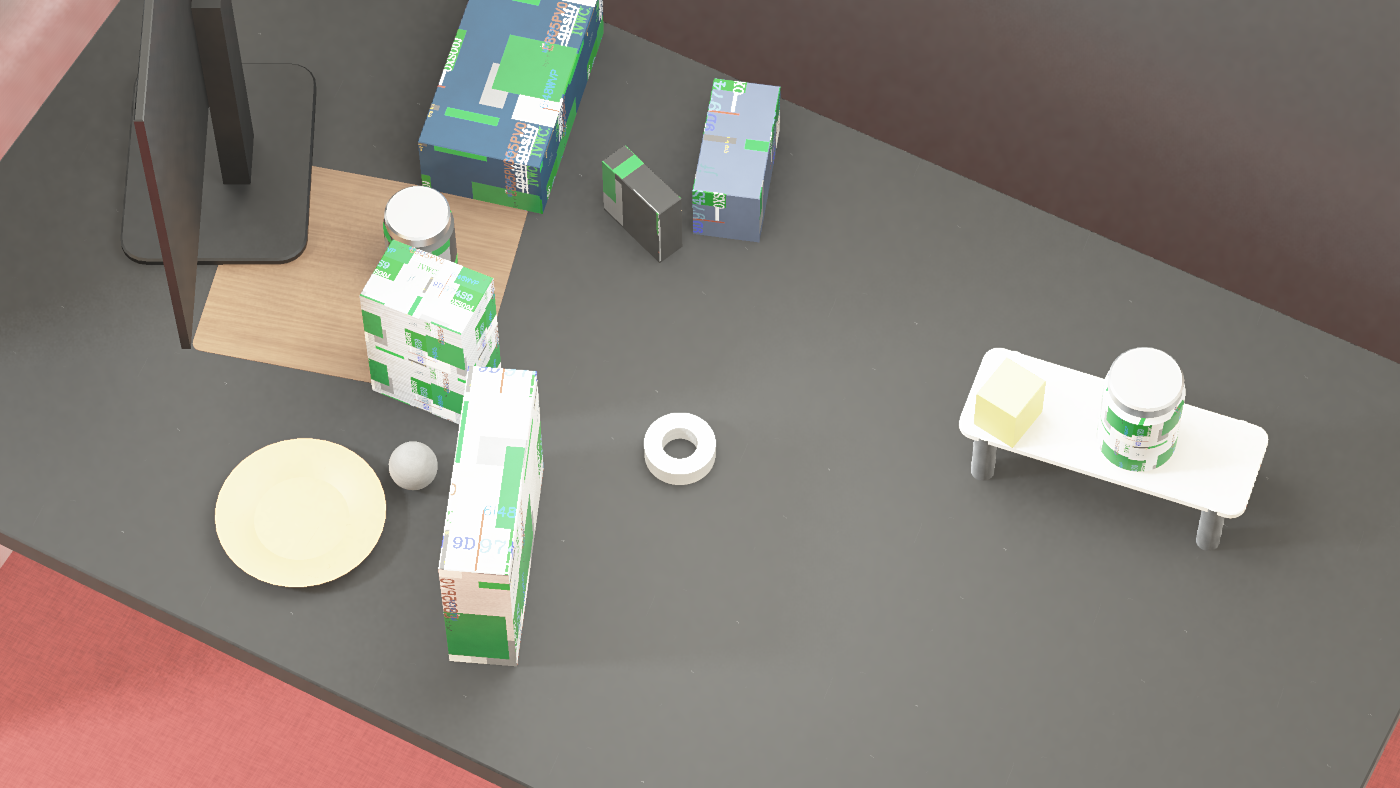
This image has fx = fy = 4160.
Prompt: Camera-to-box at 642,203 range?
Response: 12.2 feet

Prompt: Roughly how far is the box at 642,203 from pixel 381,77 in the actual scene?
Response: 1.1 feet

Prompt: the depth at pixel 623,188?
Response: 12.3 feet

